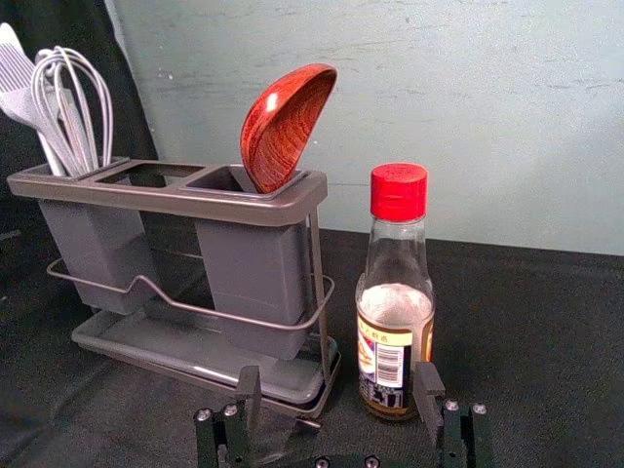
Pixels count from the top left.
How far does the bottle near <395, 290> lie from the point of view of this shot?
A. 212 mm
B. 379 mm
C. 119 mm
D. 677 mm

A

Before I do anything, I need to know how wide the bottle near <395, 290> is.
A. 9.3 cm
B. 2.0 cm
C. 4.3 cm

C

